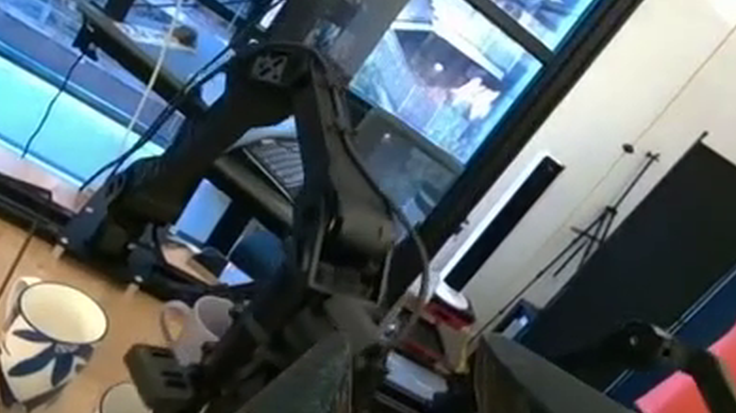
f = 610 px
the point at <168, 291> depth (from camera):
0.86 m.
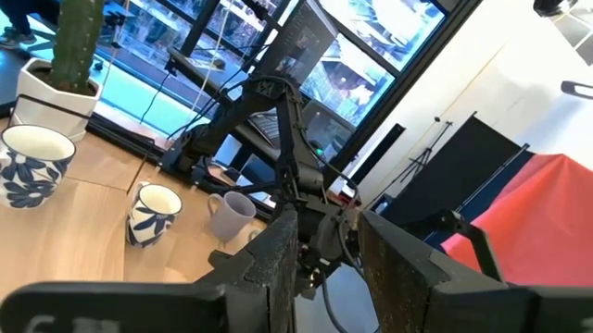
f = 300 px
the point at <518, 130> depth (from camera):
3.07 m.
